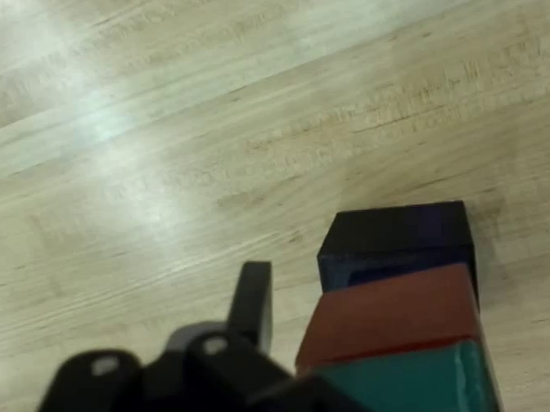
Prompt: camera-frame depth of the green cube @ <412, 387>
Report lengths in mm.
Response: 136 millimetres.

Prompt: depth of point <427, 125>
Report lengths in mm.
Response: 299 millimetres.

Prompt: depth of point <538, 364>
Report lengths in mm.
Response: 318 millimetres.

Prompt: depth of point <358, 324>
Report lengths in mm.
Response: 172 millimetres.

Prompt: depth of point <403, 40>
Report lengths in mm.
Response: 291 millimetres.

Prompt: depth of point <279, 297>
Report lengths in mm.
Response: 347 millimetres.

